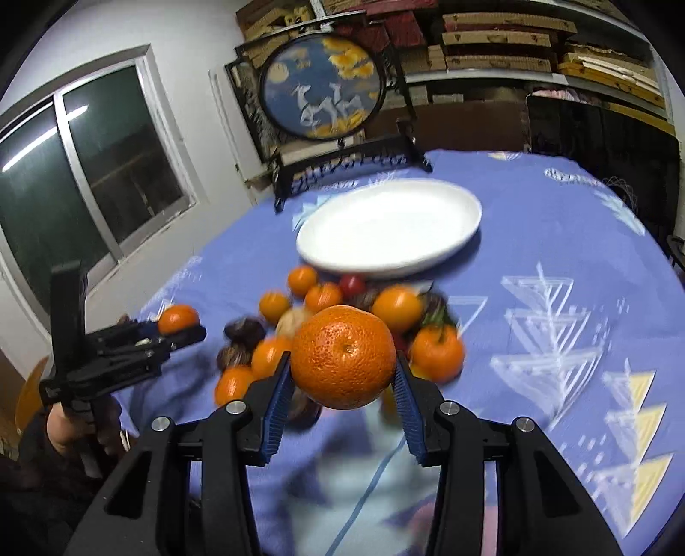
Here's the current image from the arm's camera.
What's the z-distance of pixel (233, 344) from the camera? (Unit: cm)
The camera is 24.8cm from pixel (233, 344).

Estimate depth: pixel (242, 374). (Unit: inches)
Pixel (242, 374) sits about 7.5in away.

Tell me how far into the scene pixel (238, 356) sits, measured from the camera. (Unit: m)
Pixel (238, 356) sits about 0.234m away.

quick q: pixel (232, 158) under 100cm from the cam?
no

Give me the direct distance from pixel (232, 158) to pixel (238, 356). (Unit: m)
Approximately 1.554m.

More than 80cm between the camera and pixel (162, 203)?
yes

